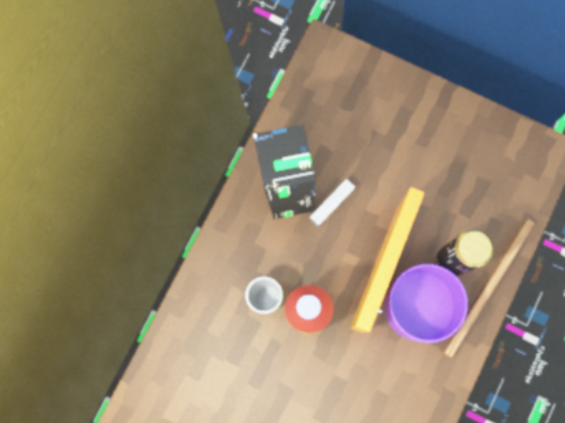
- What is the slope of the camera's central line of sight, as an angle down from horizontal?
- ~77 deg
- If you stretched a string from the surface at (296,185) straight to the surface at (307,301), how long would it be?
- ~15.4 cm
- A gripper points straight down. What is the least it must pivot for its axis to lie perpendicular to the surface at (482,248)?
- ~0 deg
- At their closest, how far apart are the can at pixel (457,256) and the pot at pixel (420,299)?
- ~0.8 cm
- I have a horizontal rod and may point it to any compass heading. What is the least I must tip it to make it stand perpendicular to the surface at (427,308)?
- ~90 deg
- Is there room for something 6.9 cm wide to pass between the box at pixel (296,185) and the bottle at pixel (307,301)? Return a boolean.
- true
